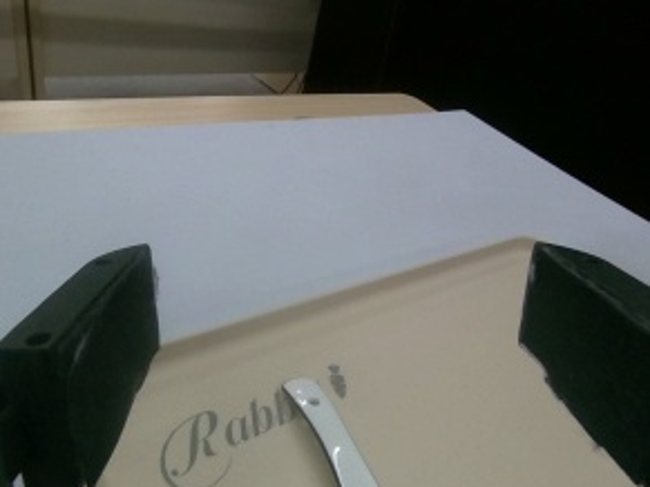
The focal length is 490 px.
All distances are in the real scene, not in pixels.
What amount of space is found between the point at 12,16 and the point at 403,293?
1.291m

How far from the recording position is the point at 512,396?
27.7cm

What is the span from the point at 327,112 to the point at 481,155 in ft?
0.607

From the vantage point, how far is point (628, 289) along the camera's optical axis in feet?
0.267

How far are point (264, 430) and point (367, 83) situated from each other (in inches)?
55.84

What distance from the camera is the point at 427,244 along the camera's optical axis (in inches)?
14.93

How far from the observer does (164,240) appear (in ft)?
0.969

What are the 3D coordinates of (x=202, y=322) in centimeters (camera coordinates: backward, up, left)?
(-25.4, -4.2, 6.5)

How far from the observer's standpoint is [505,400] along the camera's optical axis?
27.3 cm

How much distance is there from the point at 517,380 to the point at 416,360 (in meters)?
0.063

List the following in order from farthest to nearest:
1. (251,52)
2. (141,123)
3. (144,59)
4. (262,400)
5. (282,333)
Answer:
(251,52) → (144,59) → (141,123) → (282,333) → (262,400)

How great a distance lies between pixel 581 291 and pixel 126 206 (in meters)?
0.286

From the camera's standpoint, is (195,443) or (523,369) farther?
(523,369)

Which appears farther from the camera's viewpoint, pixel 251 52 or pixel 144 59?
pixel 251 52

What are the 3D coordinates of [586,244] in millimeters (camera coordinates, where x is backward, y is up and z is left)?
(-459, -1, -238)

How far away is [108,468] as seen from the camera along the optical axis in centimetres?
18.1

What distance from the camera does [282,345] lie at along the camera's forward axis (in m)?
0.255

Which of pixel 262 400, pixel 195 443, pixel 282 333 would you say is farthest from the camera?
pixel 282 333

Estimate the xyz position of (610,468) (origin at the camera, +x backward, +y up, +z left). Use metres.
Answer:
(-0.259, -0.116, -0.147)

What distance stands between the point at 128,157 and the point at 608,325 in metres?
0.344

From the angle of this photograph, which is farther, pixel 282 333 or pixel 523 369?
pixel 523 369

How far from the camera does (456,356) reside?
0.288 metres

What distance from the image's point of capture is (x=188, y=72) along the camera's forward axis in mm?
1536
